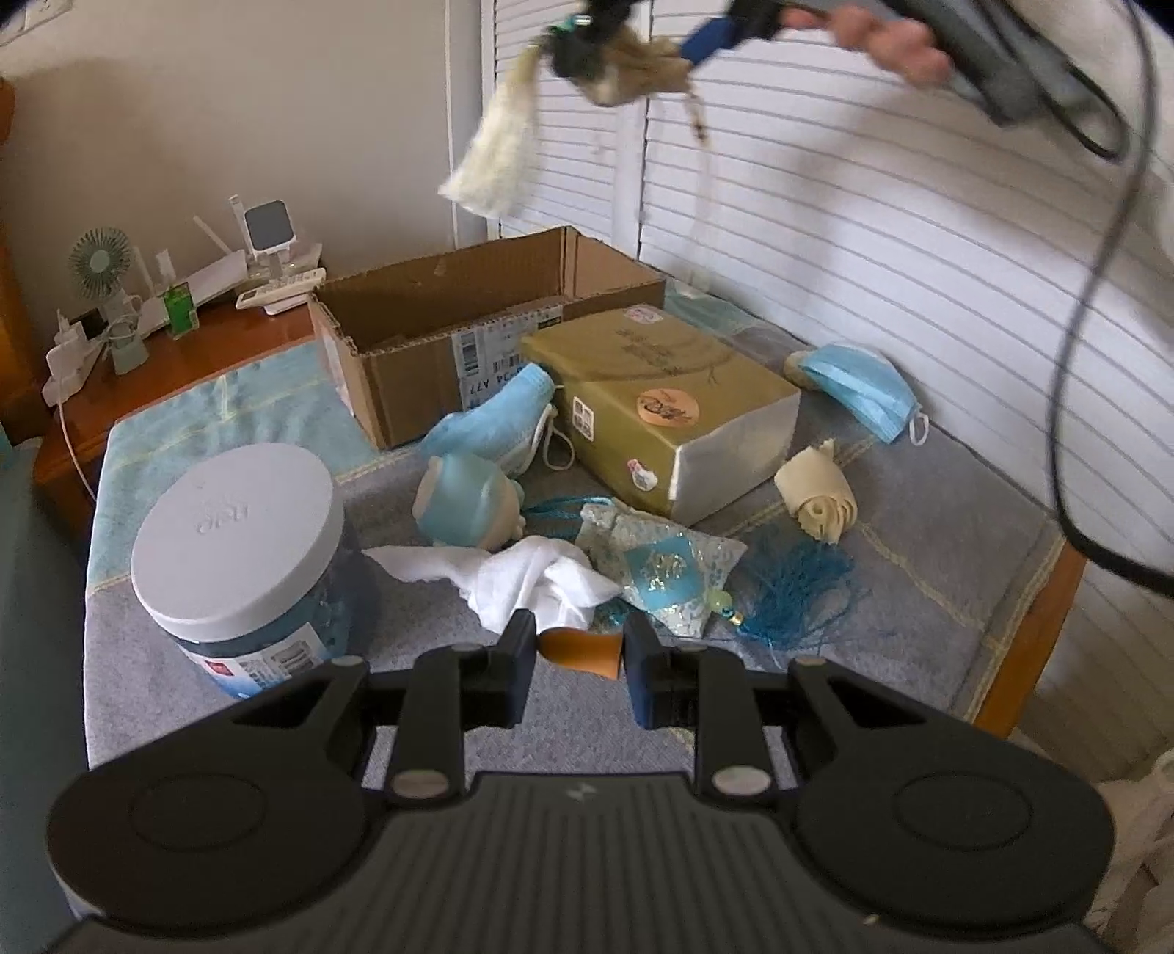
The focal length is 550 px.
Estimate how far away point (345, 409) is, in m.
0.355
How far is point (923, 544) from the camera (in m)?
0.266
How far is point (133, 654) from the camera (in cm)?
20.4
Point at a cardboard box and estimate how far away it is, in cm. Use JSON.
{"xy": [674, 419], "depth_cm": 24.5}
